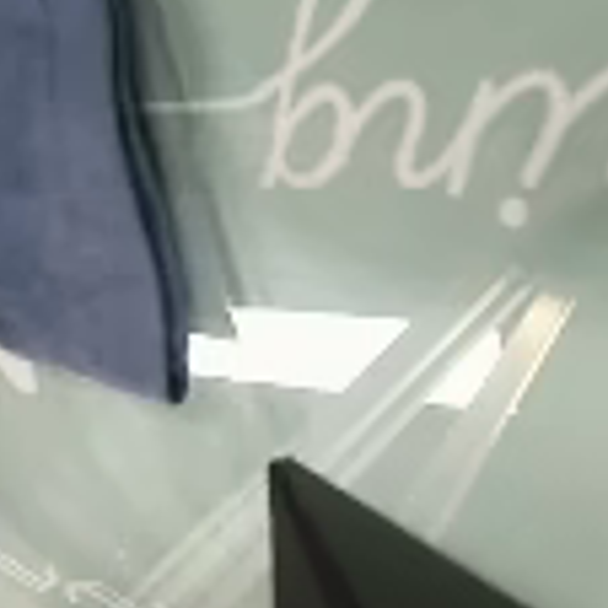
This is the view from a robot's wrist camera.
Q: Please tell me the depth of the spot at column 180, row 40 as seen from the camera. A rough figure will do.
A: 189 mm.
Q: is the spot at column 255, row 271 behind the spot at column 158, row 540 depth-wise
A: No.
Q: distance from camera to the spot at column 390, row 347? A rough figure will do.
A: 200 mm.
